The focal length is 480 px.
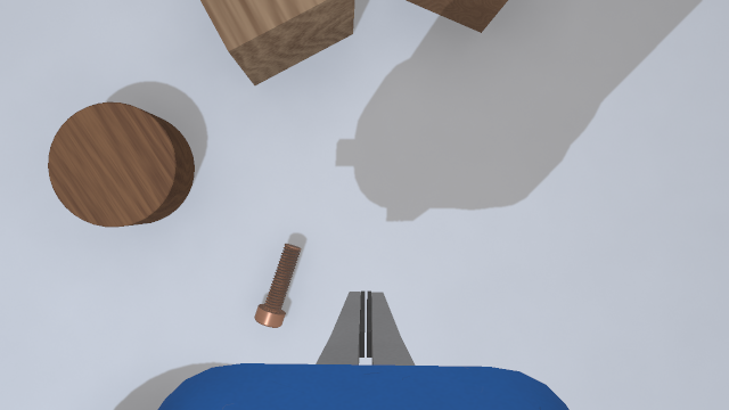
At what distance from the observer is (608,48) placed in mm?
222

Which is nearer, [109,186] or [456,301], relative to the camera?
[109,186]

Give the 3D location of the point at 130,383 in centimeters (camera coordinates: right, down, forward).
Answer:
(-10.4, 7.9, 21.4)

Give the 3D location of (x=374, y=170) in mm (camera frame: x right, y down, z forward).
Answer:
(4, -16, 218)

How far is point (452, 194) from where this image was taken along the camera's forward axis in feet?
0.72

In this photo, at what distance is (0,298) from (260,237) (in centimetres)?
11.6

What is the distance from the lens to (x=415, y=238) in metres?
0.22

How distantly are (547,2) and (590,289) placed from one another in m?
0.13

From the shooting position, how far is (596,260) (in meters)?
0.22

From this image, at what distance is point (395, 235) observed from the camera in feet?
0.72

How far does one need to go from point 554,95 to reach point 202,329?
0.19 m

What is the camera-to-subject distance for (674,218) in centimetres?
22.4

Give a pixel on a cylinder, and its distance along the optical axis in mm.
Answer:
[120,165], 189 mm

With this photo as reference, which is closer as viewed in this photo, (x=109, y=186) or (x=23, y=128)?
(x=109, y=186)

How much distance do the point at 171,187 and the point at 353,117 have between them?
0.271 feet

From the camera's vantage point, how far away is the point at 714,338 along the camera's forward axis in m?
0.23

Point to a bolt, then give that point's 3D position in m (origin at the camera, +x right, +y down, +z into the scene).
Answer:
[278,289], at (-0.037, 0.036, 0.207)

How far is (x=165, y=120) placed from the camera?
0.21 metres

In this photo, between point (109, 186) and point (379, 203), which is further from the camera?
point (379, 203)
